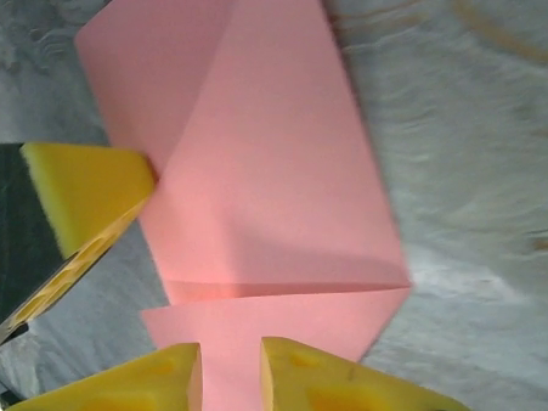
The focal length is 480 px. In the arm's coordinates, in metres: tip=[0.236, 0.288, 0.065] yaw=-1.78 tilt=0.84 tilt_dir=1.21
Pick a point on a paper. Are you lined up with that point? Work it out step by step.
Paper: pixel (215, 69)
Spot straight below the gripper: (366, 276)
Error right in the picture ~ -0.051 m
Error up in the picture ~ 0.049 m
Picture right, in the arm's axes = (cos(yaw), sin(yaw)) = (cos(-1.78), sin(-1.78)) = (-0.208, -0.978)
Picture up, in the arm's axes = (-sin(yaw), cos(yaw)) = (0.978, -0.208)
Move = error right * picture right + error up * picture up = -0.051 * (-0.208, -0.978) + 0.049 * (0.978, -0.208) = (0.059, 0.040) m
Goal = tip + move = (0.236, 0.288) + (0.059, 0.040) = (0.295, 0.328) m
Distance to move = sqrt(0.059**2 + 0.040**2) = 0.071 m
Lined up (within 0.02 m)? 0.071 >= 0.02, so no
